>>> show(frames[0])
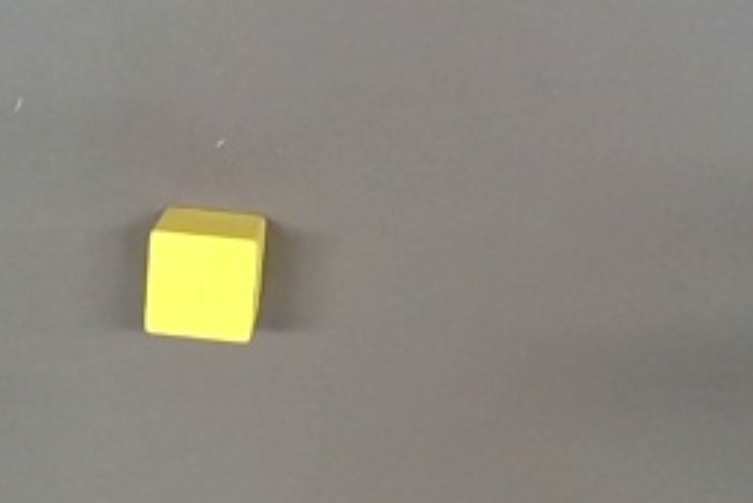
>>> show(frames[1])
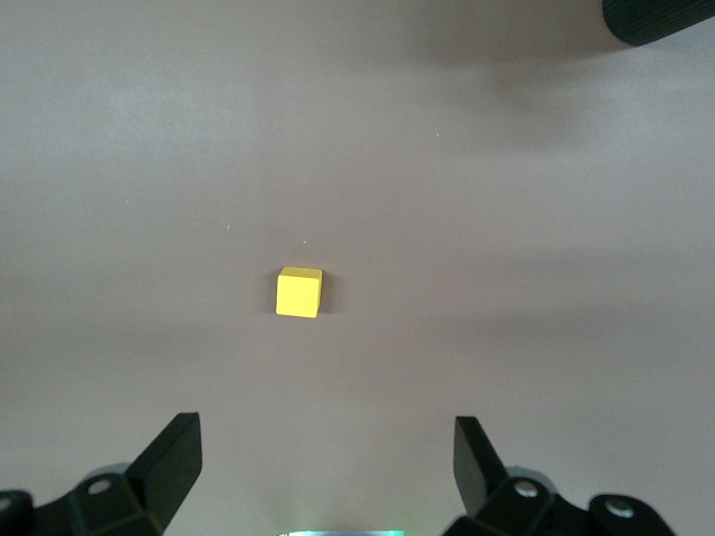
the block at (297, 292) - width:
2 inches
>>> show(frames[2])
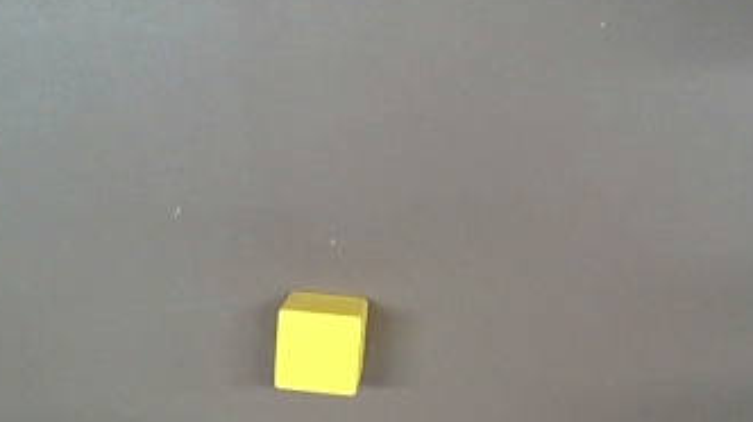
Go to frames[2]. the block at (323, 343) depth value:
21 inches
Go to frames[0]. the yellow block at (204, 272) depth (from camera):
21 inches
